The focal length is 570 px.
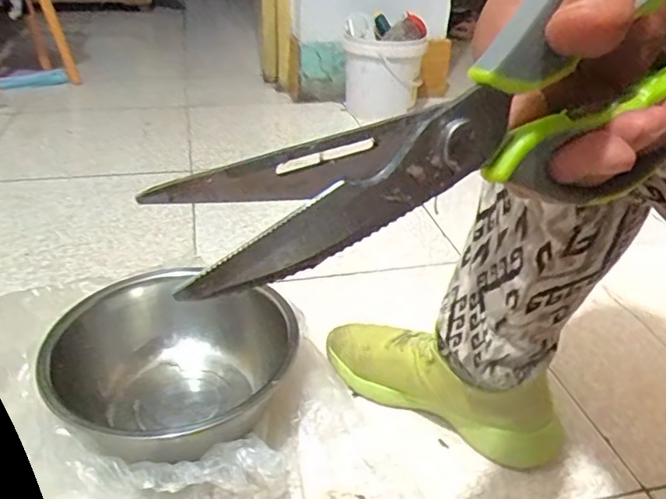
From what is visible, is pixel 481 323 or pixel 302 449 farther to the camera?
pixel 302 449

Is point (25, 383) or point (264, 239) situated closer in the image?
point (264, 239)

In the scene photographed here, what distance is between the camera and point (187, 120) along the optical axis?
1.325m

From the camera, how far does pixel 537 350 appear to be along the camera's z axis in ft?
1.633

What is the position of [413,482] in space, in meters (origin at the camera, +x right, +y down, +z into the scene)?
(0.076, 0.220, 0.534)

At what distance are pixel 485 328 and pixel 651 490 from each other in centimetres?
24.1

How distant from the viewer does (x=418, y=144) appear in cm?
16.5

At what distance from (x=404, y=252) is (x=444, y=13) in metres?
0.849

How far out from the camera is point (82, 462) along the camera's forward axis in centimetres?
50.4

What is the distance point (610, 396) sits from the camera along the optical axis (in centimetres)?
64.7

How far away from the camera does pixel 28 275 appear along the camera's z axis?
2.593ft

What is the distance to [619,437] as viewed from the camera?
59.7 cm

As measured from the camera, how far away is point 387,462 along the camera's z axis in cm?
55.0

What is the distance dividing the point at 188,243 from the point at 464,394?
530mm

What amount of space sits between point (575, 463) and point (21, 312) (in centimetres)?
59.1

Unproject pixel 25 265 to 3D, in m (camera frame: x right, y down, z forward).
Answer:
(-0.443, 0.023, 0.816)

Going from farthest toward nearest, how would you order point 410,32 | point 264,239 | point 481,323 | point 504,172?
point 410,32
point 481,323
point 504,172
point 264,239

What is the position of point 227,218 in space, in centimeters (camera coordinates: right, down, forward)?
(-18.2, -5.5, 98.1)

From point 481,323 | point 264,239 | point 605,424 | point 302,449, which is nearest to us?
point 264,239

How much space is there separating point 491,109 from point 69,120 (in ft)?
4.385

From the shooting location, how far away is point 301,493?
0.519 meters

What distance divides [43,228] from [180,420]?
48.3 cm
